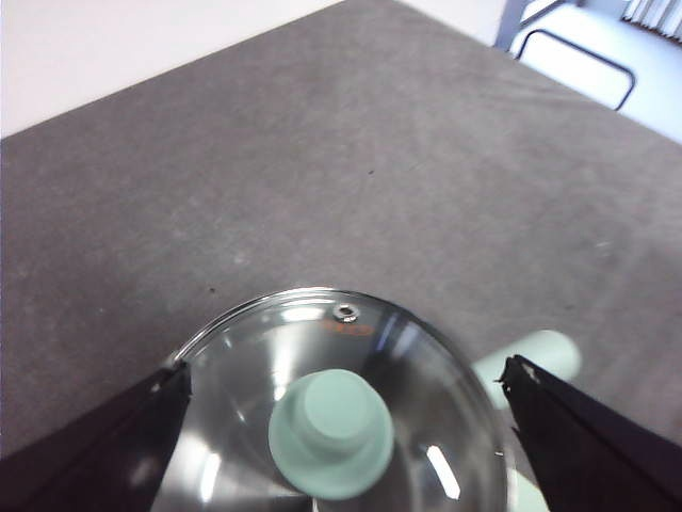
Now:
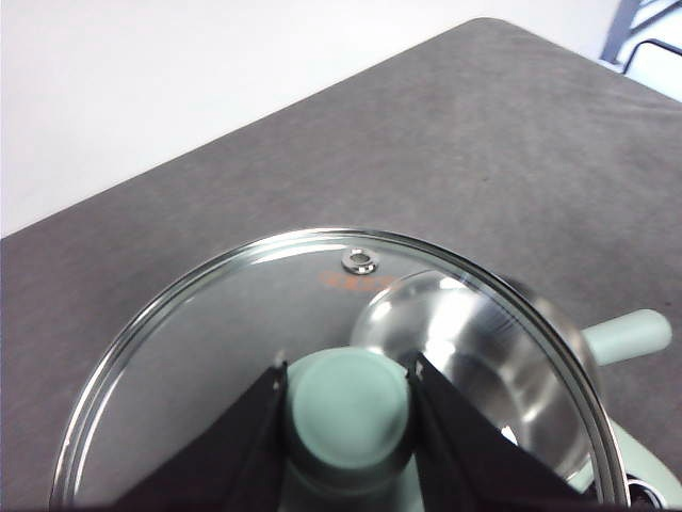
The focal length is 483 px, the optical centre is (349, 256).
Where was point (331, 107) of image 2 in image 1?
[191, 86]
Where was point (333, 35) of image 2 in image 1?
[187, 0]
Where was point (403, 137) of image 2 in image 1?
[277, 122]
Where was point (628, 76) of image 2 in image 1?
[519, 61]
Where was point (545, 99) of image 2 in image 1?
[435, 83]
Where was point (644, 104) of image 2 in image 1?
[536, 88]
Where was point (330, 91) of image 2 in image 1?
[190, 67]
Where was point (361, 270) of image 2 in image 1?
moved
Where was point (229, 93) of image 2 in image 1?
[46, 65]
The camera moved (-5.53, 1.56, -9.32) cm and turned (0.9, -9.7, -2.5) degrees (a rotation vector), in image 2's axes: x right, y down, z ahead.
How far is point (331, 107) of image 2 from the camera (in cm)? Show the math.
Match in image 1: (191, 86)
Lens distortion: small
With the camera's turn undone = (191, 86) rotated by (-0.9, 9.7, 2.5) degrees = (285, 96)
Parallax in x = 285 − 331 = -46 px
Pixels from centre = 285 − 349 = -64 px
Depth = (focal length × move right − pixels from centre × move ahead) / parallax = (483 × (-5.53) − (-64) × (-9.32)) / (-46) = (-2670.99 − 596.48) / (-46) = -3267.47 / (-46) = 71.0 cm
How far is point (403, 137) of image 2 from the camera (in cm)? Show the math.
Match in image 1: (277, 122)
Lens distortion: small
With the camera's turn undone = (277, 122) rotated by (-0.9, 9.7, 2.5) degrees = (365, 130)
Parallax in x = 365 − 403 = -38 px
Pixels from centre = 365 − 349 = 16 px
Depth = (focal length × move right − pixels from centre × move ahead) / parallax = (483 × (-5.53) − 16 × (-9.32)) / (-38) = (-2670.99 − (-149.12)) / (-38) = -2521.87 / (-38) = 66.4 cm
